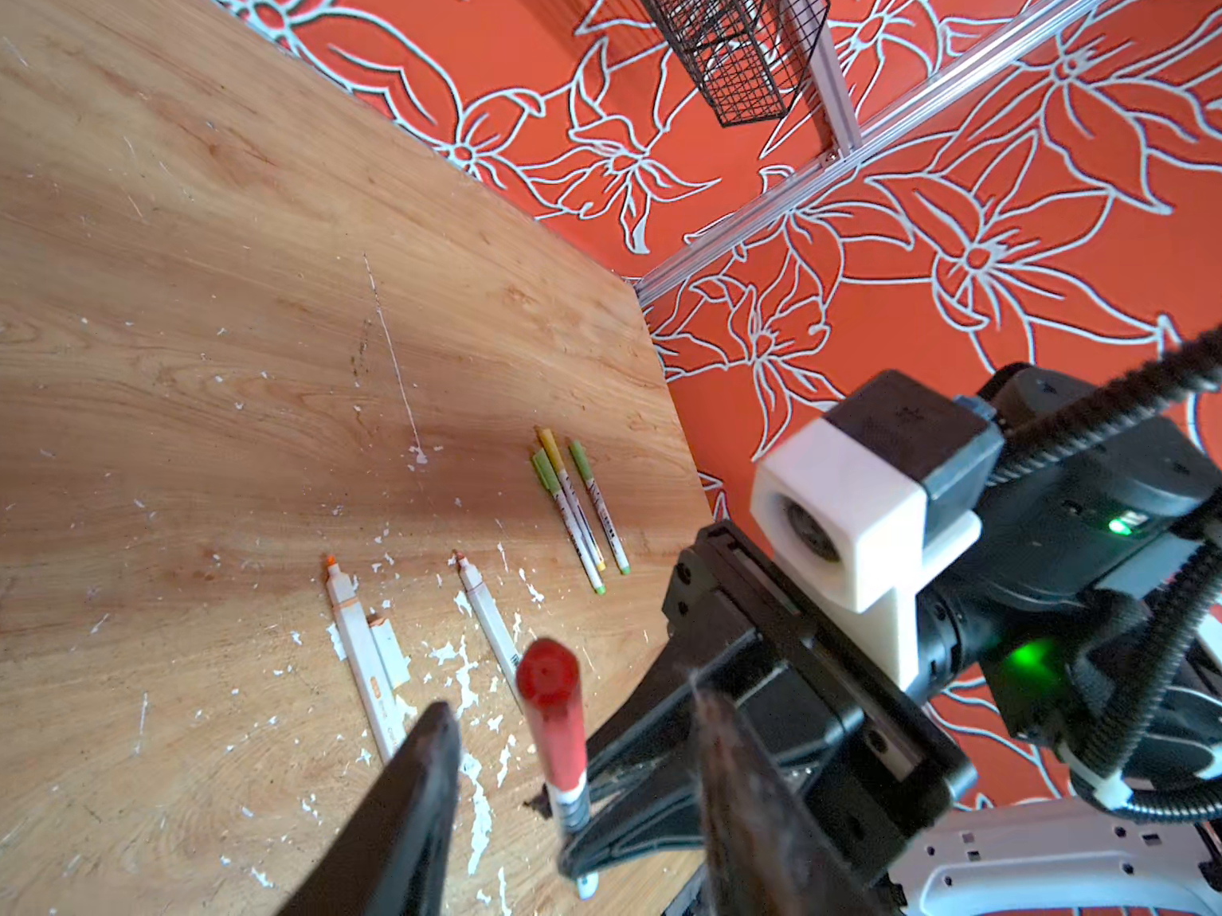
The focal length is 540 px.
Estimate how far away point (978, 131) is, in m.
0.753
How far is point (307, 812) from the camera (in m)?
0.264
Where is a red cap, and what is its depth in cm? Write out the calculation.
Position in the image: (550, 665)
Edge pixels: (525, 716), (582, 711)
Size in the image = sqrt((582 - 525)^2 + (716 - 711)^2) = 57 px
Physical size ≈ 1.1 cm
Distance = focal length * physical size / size in the image = 540 * 1.1 / 57 = 10.4 cm
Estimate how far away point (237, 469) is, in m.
0.303
